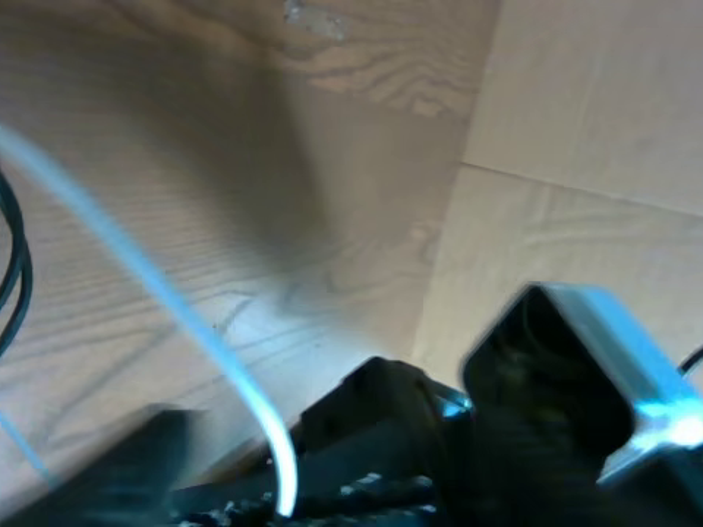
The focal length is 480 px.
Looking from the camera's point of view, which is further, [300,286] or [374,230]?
[374,230]

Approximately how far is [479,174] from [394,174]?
0.261 m

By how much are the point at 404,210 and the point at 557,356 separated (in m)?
0.568

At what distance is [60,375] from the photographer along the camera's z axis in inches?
10.33

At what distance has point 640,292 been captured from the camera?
28.50 inches

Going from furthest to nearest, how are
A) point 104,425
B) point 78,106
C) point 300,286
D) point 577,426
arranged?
point 300,286, point 104,425, point 78,106, point 577,426

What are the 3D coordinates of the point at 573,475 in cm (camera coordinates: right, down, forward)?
(3.4, 3.2, 7.4)

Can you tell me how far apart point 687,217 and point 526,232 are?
21.4 cm

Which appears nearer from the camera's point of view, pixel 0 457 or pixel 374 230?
pixel 0 457

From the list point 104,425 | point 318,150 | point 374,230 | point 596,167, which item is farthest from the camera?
point 596,167

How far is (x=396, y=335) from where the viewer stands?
82.6 cm

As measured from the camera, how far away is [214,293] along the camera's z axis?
1.186ft

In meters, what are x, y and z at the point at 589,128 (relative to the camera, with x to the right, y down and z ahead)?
(0.352, -0.201, 0.716)

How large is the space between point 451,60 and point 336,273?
34.0 centimetres

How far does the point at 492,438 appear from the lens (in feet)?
0.275

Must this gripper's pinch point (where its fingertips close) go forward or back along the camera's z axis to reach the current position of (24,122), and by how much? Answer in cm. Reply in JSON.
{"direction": "forward", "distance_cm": 11.1}

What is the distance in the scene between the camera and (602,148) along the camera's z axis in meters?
0.713

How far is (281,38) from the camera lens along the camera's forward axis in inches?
13.32

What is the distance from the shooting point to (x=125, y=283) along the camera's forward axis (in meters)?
0.283

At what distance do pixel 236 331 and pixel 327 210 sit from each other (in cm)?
15.2

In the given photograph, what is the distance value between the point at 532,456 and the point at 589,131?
754 millimetres

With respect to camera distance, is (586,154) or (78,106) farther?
(586,154)

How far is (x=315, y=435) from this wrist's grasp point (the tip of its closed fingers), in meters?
0.074

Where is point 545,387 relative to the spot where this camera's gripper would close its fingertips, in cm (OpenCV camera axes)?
(4.9, -0.6, 1.5)

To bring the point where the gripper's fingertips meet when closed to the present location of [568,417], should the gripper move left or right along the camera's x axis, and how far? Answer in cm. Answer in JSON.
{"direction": "right", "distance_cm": 5.2}

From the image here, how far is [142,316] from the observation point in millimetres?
303

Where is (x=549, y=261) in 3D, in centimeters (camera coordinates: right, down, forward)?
(31.8, -0.4, 77.6)
